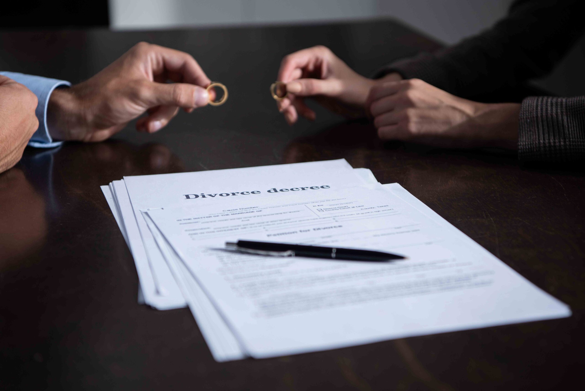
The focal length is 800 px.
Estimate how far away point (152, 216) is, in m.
0.635
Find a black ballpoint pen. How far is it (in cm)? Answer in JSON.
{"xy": [309, 251], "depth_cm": 57.4}
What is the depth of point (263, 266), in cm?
56.5
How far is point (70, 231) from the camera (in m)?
0.630
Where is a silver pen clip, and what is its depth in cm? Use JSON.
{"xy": [258, 252], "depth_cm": 57.7}
